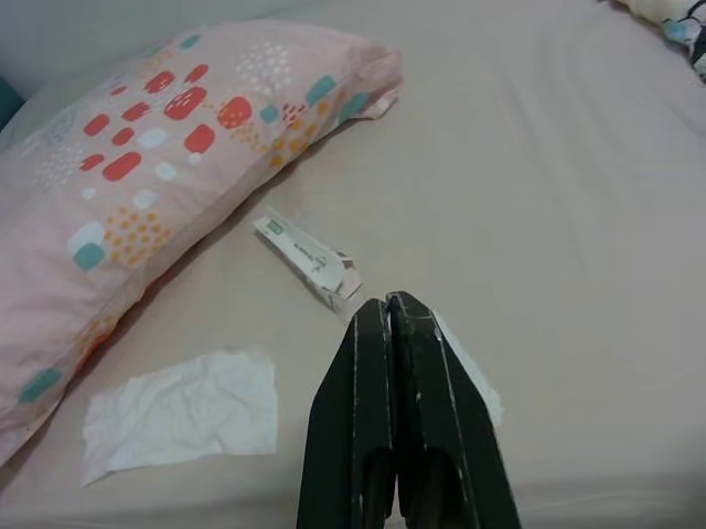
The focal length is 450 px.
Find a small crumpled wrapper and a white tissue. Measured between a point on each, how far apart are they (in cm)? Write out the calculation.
Small crumpled wrapper: at (308, 251), depth ≈ 43.0 cm
White tissue: at (181, 414), depth ≈ 40.2 cm
Difference in the image plane ≈ 18.3 cm
Depth difference = 43.0 - 40.2 = 2.8 cm
Distance = √(difference in the image plane² + depth difference²) = √(18.3² + 2.8²) = 18.5 cm
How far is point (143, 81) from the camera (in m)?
0.501
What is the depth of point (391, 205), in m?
0.475
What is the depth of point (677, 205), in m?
0.422
